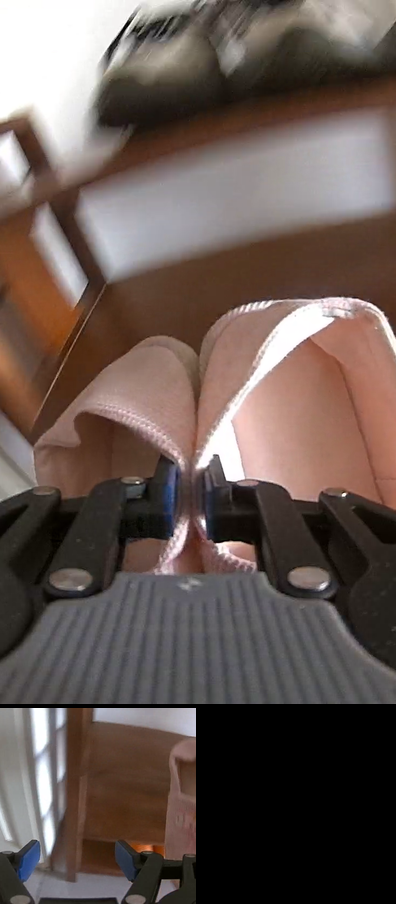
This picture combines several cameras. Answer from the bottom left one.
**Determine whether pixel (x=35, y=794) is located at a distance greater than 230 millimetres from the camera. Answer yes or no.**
Yes

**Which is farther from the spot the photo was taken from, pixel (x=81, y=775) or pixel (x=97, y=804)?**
Pixel (x=97, y=804)

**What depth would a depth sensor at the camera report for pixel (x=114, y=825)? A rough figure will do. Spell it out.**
Four hundred eighty-nine millimetres

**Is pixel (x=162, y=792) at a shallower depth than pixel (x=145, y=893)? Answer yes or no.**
No

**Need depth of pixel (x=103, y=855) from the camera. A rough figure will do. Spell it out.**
Six hundred twenty-nine millimetres

